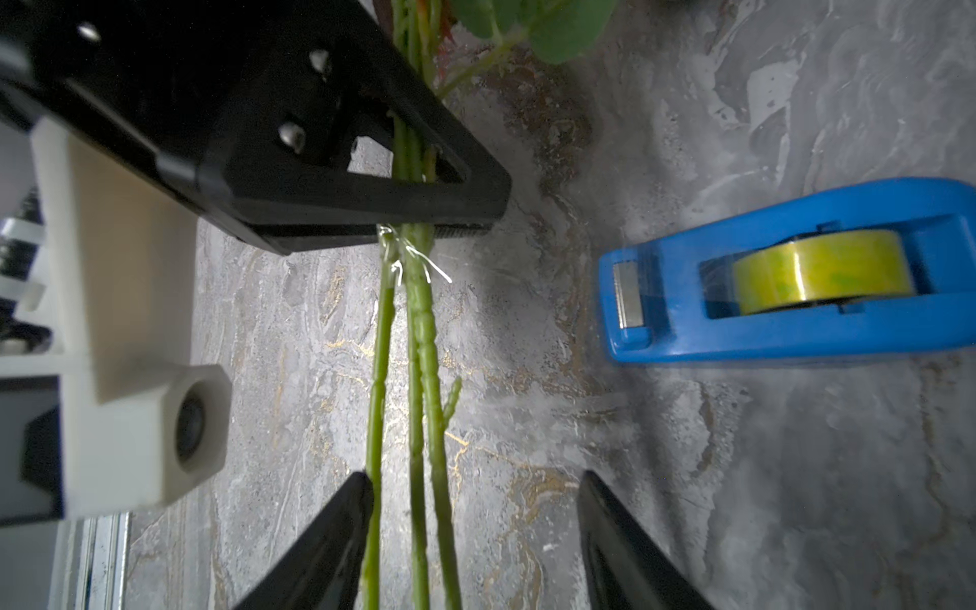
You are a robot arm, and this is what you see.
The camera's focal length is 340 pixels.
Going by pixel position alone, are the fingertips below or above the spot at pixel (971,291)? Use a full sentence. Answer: In the image, the fingertips are below the spot at pixel (971,291).
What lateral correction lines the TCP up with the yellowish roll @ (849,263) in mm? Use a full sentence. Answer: The lateral offset of the yellowish roll @ (849,263) from the gripper fingertips is 113 mm to the right.
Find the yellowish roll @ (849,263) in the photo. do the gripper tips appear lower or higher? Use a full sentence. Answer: In the photo, the gripper tips appear lower than the yellowish roll @ (849,263).
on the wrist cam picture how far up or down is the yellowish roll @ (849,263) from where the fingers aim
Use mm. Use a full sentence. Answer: Seen from the wrist camera, the yellowish roll @ (849,263) sits off the gripper axis vertically, at 51 mm up.
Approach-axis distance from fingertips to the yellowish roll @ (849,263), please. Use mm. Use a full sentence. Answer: The gripper's remaining advance to be level with the yellowish roll @ (849,263) is 35 mm.
